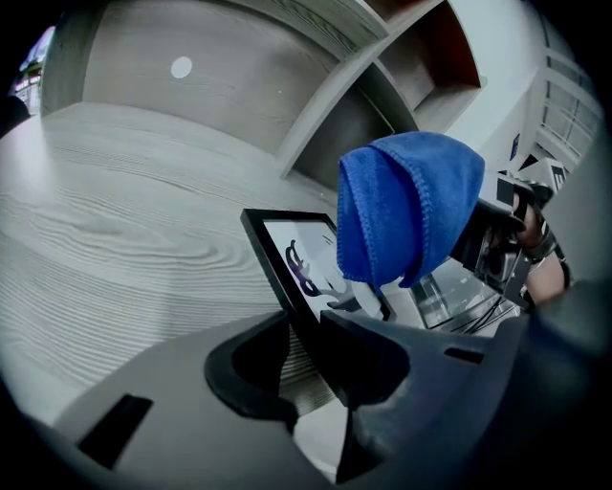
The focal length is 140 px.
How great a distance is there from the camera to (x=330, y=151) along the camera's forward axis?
36.8 cm

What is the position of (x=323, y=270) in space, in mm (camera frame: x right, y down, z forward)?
(19, 30, 158)

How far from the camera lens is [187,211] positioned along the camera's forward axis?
11.0cm

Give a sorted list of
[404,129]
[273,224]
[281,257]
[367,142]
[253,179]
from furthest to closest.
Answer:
[367,142] > [404,129] > [253,179] > [273,224] > [281,257]

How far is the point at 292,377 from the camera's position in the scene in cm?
7.8

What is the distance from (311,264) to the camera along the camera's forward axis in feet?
0.497

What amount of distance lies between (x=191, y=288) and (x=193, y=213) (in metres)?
0.072

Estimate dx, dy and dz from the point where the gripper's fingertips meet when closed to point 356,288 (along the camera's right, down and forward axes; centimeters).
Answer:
(5.5, 0.4, 6.2)

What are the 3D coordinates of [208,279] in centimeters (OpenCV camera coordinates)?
(-6.9, 2.6, 9.0)

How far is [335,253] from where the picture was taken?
0.194 meters

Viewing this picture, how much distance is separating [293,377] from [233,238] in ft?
0.400

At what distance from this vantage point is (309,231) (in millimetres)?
191

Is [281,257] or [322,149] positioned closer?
[281,257]

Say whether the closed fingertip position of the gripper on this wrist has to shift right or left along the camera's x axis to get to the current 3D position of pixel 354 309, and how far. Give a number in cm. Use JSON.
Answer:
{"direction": "right", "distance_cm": 4.5}

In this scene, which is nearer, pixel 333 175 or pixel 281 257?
pixel 281 257

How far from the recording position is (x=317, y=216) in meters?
0.230

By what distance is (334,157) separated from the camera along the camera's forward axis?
15.12 inches

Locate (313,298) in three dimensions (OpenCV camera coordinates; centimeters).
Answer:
(0.6, 4.9, 12.4)

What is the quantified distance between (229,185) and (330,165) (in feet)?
1.094

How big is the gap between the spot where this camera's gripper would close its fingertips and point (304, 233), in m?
0.098

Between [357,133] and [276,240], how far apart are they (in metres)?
0.401

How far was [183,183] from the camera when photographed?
0.404ft

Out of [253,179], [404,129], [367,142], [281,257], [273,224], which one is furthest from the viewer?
[367,142]

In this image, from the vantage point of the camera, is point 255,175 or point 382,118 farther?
point 382,118

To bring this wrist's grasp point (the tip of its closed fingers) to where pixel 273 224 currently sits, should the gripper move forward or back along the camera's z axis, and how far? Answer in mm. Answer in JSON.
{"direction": "forward", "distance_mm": 44}

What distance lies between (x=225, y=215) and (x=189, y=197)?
1.66 inches

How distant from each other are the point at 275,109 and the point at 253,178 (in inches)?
8.28
